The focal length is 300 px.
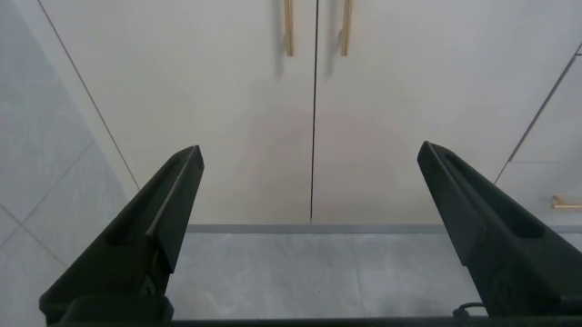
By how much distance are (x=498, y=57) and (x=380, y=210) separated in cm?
38.8

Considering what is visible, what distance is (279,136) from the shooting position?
0.561 m

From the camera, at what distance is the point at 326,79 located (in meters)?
0.480

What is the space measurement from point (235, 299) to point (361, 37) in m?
0.640

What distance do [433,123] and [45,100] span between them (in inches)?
25.65

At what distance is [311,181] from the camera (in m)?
0.643

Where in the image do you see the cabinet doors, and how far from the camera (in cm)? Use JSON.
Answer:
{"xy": [227, 108], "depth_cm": 51.9}

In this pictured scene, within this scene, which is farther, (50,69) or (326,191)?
(326,191)

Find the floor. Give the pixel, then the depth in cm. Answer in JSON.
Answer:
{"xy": [309, 272], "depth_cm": 77.3}

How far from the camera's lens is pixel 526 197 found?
0.666 m

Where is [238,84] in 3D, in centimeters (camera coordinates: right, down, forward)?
(-8.2, -13.4, 48.7)

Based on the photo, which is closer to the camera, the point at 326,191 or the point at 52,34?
the point at 52,34

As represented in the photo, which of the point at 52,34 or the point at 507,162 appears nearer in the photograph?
the point at 52,34

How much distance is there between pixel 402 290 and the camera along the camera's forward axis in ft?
2.404

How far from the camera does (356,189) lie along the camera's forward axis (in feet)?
2.161

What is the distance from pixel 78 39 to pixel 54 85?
9.6cm

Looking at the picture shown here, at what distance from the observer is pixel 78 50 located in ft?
1.483

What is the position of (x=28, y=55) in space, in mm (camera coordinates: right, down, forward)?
(-383, -164, 435)

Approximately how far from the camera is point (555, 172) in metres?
0.615
